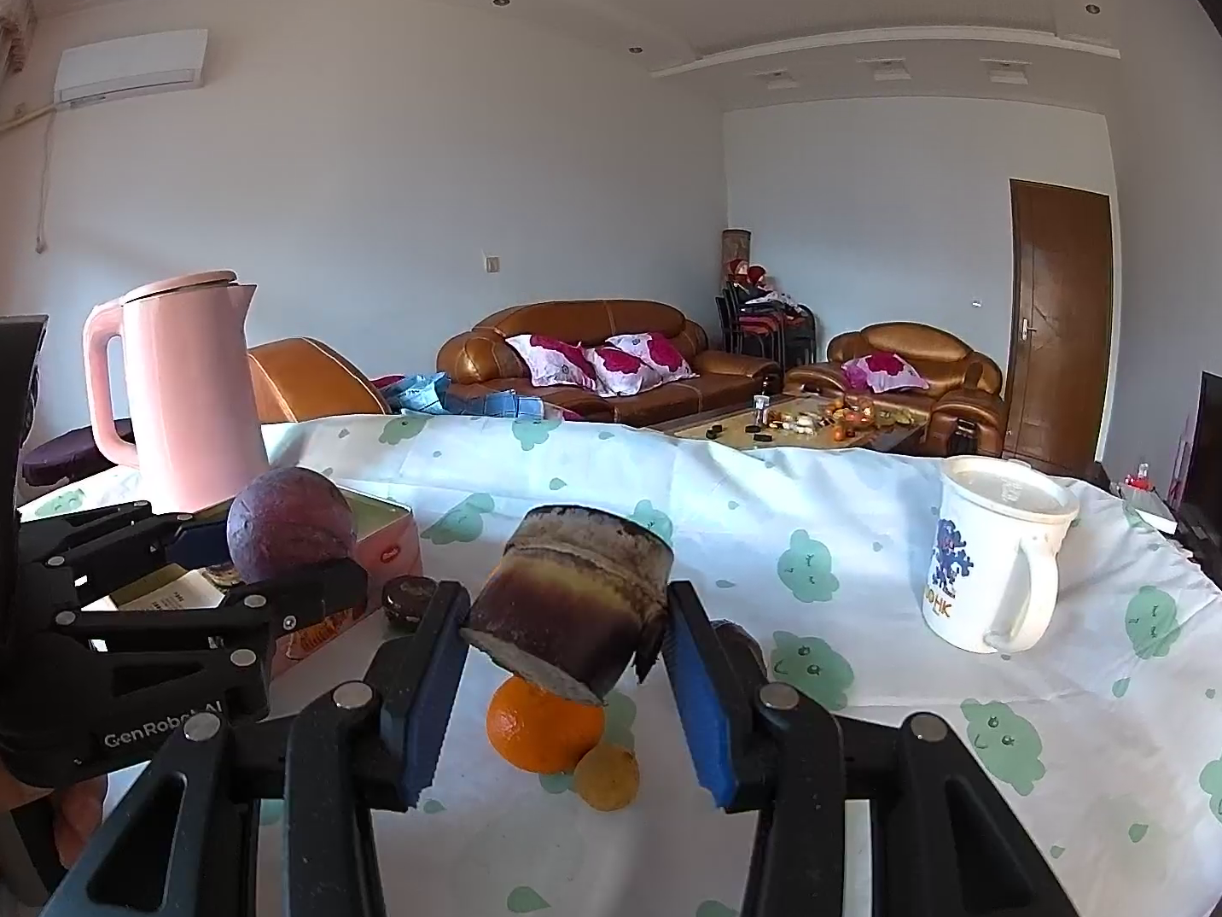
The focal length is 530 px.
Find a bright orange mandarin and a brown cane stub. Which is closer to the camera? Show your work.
Bright orange mandarin: at (543, 732), depth: about 18.0 cm
Brown cane stub: at (571, 601), depth: about 10.0 cm
Comparison: 10.0 < 18.0
Answer: brown cane stub
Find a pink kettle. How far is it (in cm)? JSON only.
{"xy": [196, 446], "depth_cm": 38.2}
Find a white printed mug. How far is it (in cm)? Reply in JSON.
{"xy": [1003, 516], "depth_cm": 19.8}
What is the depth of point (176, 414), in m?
0.367
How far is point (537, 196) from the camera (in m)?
3.028
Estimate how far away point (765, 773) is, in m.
0.061
